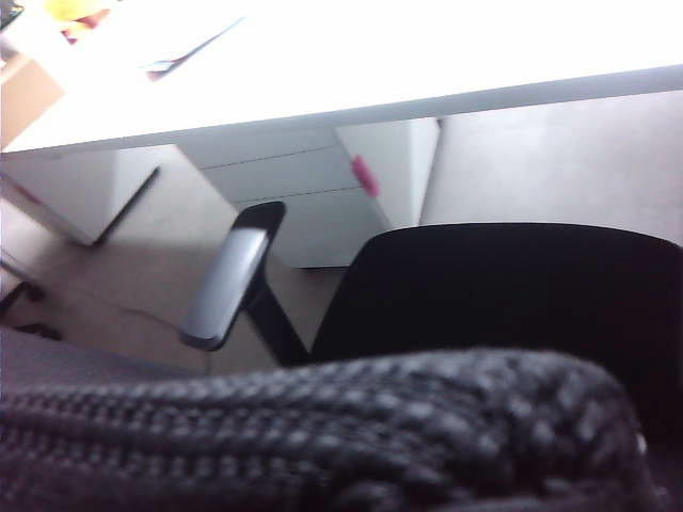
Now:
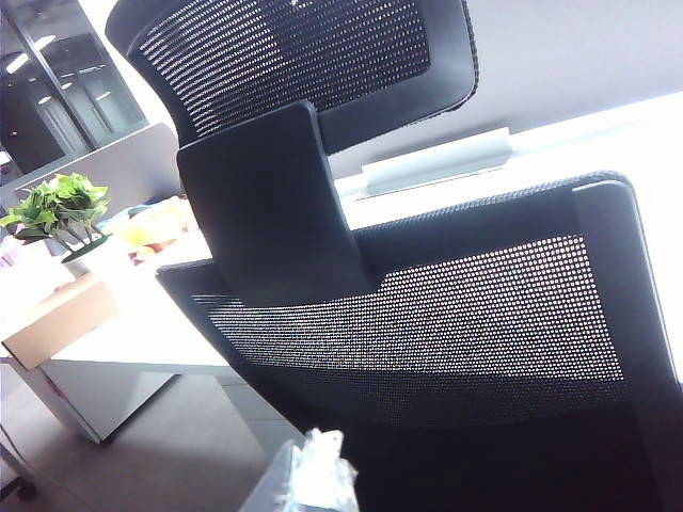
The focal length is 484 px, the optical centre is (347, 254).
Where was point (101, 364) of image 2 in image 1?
[57, 148]
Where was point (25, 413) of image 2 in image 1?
[9, 226]
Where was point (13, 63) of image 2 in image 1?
out of view
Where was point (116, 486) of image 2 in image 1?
[119, 279]
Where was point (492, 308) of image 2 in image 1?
out of view
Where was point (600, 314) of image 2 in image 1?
out of view
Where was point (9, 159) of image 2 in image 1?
out of view
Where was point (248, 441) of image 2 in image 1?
hidden
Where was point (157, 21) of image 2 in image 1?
out of view
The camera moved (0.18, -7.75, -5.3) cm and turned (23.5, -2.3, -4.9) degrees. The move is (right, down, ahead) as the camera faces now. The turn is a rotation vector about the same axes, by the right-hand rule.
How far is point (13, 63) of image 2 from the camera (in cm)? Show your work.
In image 1: out of view, so can't triangulate
Estimated depth: about 340.2 cm
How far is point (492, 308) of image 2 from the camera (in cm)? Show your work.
In image 1: out of view, so can't triangulate
Estimated depth: about 36.3 cm
